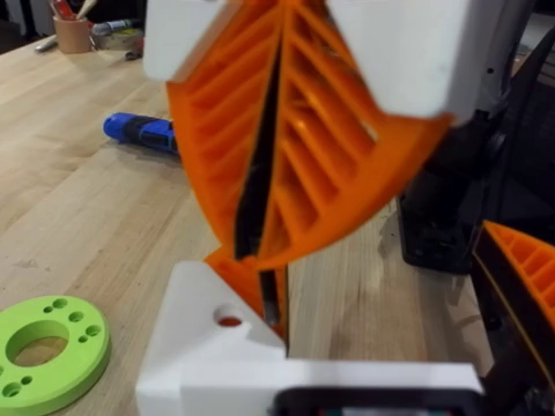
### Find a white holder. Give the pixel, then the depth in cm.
206,335, 15.4 centimeters

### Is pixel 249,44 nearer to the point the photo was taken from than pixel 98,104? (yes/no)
Yes

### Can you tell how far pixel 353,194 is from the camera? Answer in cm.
~10.9 centimeters

